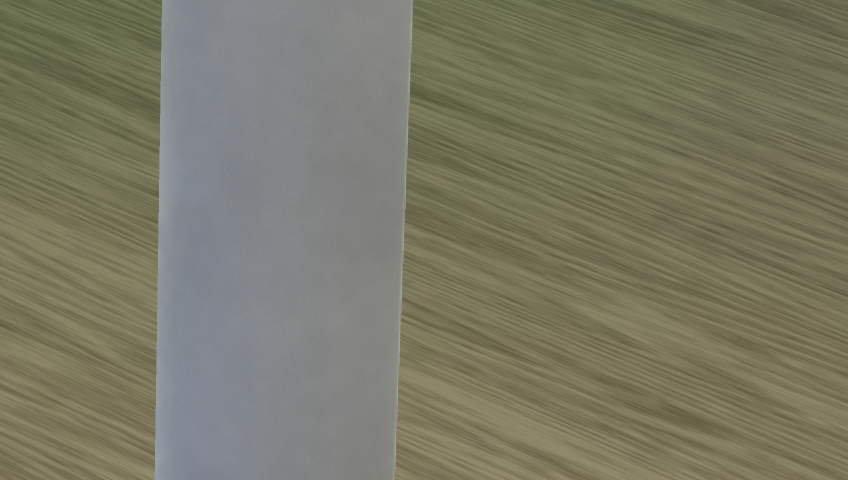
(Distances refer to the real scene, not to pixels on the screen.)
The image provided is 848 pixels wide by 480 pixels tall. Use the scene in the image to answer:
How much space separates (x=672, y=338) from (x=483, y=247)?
9.93 inches

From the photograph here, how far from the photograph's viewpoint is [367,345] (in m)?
1.17

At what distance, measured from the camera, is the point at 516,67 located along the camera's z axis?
3973 millimetres

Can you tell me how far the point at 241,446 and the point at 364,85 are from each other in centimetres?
12.5

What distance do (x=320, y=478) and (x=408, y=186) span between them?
100.08 inches

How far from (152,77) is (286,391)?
2.80m

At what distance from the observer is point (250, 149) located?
1.14 m

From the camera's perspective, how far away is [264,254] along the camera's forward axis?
114.4cm

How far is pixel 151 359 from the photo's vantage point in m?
3.38

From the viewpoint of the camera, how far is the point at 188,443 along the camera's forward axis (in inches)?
46.36

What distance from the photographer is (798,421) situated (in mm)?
3297

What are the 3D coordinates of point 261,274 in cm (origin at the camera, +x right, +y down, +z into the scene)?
(-5.1, 1.1, 114.7)

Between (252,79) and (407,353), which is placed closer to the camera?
(252,79)

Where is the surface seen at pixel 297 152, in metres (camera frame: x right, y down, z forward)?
(-0.039, -0.027, 1.134)

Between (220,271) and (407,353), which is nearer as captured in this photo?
(220,271)

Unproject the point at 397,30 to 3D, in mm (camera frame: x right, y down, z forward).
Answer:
(-8, -66, 1143)

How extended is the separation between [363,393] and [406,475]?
6.686 ft

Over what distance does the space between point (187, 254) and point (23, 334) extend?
2285 mm

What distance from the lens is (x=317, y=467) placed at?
3.839ft

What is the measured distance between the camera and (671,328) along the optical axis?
3450mm
